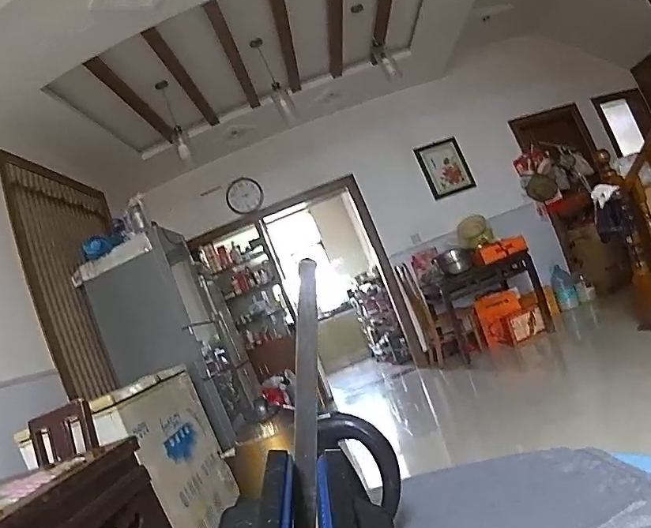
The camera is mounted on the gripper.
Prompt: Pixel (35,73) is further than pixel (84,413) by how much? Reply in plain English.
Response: 2.9ft behind.

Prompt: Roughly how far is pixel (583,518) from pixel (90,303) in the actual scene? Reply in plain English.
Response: 10.5ft or so.

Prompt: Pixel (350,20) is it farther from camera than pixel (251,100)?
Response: Nope

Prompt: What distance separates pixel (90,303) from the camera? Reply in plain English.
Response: I'd estimate 9.9ft.

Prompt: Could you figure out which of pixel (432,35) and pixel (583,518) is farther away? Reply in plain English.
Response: pixel (432,35)

